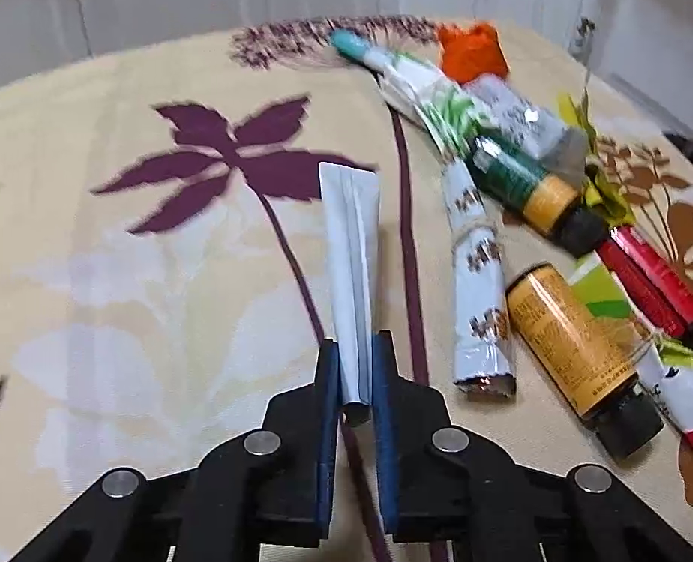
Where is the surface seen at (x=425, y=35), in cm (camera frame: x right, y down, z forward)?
(6.2, -19.1, 32.0)

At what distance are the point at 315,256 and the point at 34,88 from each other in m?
0.295

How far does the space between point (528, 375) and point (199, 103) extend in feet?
0.756

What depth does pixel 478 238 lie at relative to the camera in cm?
15.9

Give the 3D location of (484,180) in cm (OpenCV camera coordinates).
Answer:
(6.1, -4.3, 19.2)

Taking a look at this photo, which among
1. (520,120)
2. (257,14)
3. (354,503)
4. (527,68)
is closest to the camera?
(354,503)

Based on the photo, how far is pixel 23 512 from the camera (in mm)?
106

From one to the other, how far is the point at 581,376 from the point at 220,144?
195mm

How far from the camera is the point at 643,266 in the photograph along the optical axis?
0.492ft

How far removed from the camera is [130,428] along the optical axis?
0.131m

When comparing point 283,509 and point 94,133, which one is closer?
point 283,509

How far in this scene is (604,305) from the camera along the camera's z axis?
14.3 cm

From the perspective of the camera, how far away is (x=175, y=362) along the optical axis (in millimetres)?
147

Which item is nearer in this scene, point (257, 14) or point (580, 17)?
point (580, 17)

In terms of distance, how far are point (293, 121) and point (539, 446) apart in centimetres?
19.8

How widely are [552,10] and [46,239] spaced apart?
78.3 cm

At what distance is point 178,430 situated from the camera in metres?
0.132

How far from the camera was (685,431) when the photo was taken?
0.121m

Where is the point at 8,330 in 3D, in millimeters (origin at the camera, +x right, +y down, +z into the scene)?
(-136, 23, 148)

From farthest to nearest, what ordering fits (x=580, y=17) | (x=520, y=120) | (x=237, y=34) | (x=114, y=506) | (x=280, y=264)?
(x=580, y=17) > (x=237, y=34) > (x=520, y=120) > (x=280, y=264) > (x=114, y=506)

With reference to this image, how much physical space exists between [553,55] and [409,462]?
1.144 feet

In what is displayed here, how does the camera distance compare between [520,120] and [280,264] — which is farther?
[520,120]

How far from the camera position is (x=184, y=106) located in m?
0.250
